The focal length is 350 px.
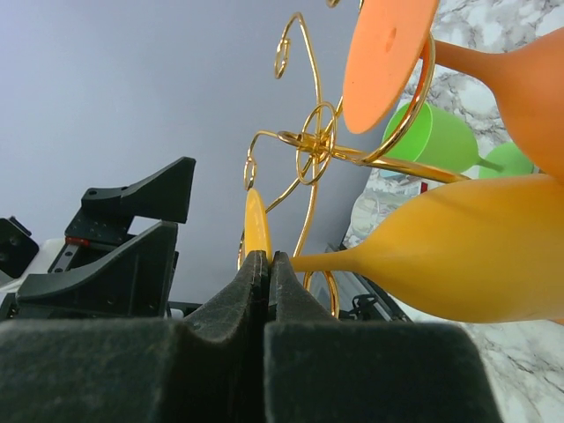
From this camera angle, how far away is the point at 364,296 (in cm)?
65.1

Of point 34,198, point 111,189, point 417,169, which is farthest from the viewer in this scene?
point 34,198

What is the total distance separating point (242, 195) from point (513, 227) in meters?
0.629

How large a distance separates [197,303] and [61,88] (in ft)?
1.592

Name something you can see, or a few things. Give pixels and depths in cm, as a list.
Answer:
- yellow bowl (458, 247): 12.9 cm

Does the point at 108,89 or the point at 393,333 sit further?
the point at 108,89

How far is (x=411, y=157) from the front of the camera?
0.436 m

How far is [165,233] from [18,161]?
54.0 cm

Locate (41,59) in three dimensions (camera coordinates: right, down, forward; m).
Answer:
(-0.394, -0.251, 0.554)

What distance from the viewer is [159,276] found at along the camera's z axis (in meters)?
0.251

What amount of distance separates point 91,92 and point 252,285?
630 mm

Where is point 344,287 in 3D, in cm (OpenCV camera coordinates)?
(12.8, 15.9, 74.7)

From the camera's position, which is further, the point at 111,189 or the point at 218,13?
the point at 218,13

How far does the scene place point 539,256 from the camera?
12.4cm

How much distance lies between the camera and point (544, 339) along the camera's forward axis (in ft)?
1.205

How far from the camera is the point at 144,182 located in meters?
0.322

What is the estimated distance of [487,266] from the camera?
0.414 ft

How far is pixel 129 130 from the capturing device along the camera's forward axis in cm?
62.6
